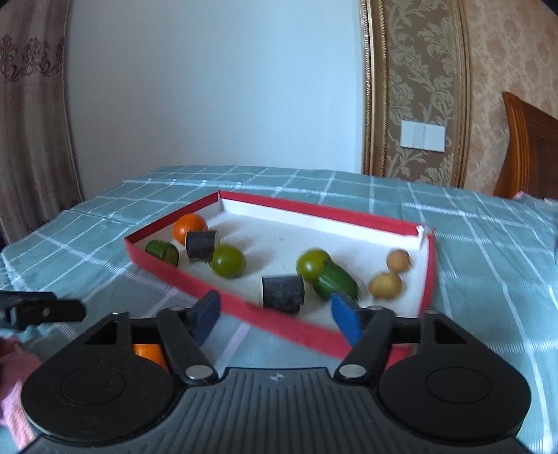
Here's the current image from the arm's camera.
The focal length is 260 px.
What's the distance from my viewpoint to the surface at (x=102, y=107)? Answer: 81.2 cm.
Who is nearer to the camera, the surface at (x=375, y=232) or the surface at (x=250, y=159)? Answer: The nearer one is the surface at (x=375, y=232).
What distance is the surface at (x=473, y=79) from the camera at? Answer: About 62.6 cm from the camera.
